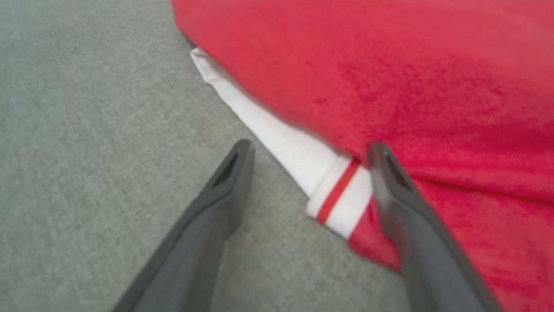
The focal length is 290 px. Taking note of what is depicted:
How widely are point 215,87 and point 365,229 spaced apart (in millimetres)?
99

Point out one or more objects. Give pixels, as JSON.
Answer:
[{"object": "striped cuff", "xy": [340, 193]}]

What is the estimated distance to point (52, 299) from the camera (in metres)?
0.098

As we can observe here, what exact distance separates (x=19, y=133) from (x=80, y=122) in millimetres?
27

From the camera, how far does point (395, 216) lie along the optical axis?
3.00 inches

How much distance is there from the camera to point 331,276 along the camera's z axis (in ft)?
0.307

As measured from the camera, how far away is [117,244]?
107 millimetres

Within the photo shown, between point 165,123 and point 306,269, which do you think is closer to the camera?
point 306,269

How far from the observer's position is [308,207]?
0.348 feet

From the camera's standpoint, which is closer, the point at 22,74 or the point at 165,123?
the point at 165,123

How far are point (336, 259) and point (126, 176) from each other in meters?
0.087

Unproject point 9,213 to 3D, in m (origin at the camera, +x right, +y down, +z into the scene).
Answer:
(-0.099, 0.021, 0.118)

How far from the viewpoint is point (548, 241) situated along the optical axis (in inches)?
3.27

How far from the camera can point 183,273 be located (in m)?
0.066

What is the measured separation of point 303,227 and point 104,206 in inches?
2.90

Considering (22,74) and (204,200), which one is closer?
(204,200)

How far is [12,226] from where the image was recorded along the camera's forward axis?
0.115m

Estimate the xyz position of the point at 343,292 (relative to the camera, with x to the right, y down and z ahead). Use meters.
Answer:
(0.020, 0.042, 0.090)
